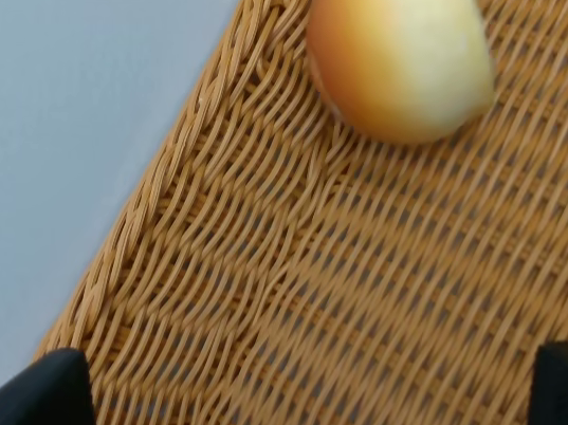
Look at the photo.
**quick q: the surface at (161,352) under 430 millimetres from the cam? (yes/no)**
yes

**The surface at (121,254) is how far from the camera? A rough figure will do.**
Its depth is about 201 millimetres.

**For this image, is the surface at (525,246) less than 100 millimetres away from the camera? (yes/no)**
no

